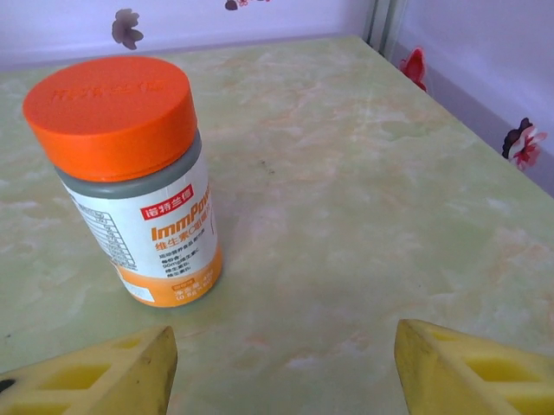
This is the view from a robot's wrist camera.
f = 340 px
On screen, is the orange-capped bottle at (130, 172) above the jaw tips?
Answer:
yes
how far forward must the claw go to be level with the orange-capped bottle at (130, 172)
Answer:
1.2 inches
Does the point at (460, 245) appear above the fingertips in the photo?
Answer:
yes
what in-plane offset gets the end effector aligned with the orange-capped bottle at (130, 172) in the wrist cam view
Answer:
left: 1.9 inches, then up: 1.5 inches
